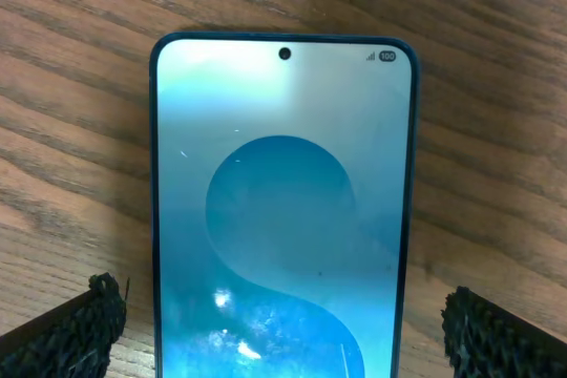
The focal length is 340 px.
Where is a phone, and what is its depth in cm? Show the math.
Position in the image: (285, 109)
Opposite edges: (152, 205), (410, 205)
Size in the image = 410 − 152 = 258 px
Physical size ≈ 7.4 cm
Depth = focal length × physical size / size in the image = 340 × 7.4 / 258 = 9.8 cm
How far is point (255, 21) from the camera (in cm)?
10.0
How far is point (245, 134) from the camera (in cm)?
9.5
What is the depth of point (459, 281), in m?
0.11
